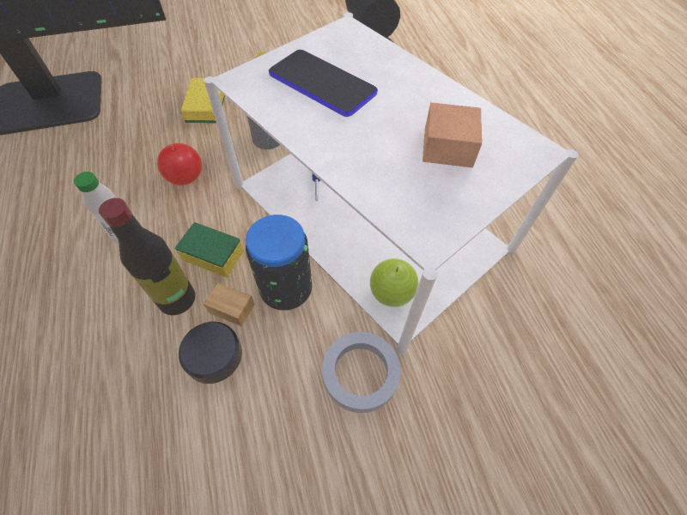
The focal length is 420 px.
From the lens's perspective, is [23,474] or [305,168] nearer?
[23,474]

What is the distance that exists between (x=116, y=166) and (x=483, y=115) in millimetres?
690

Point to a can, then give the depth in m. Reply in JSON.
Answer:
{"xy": [210, 352], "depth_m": 0.600}

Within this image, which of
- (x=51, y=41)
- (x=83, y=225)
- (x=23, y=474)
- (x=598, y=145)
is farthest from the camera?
(x=51, y=41)

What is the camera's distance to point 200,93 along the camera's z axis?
0.91 m

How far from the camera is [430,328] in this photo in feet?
2.17

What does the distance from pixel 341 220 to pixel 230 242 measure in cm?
19.9

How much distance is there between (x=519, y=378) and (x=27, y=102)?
1.12 meters

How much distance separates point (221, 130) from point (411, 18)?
0.73 metres

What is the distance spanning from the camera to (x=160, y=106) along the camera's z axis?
93.2 cm

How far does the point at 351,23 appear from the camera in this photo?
2.310 feet

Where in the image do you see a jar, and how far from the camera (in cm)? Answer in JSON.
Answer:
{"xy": [280, 261], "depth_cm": 55.3}

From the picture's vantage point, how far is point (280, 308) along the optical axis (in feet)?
2.17

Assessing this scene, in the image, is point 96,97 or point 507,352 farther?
point 96,97

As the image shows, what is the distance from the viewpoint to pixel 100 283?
0.70 meters

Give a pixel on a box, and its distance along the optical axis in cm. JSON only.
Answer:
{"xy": [452, 135], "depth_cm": 50.3}

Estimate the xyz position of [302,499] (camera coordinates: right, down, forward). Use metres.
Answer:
(-0.052, 0.306, 0.535)

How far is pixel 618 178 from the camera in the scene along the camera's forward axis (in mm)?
837

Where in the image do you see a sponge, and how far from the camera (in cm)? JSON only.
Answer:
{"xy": [198, 103], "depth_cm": 89.1}

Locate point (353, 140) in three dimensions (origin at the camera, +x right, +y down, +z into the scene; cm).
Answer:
(1.3, -15.4, 55.5)

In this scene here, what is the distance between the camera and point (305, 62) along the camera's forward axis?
0.63 metres
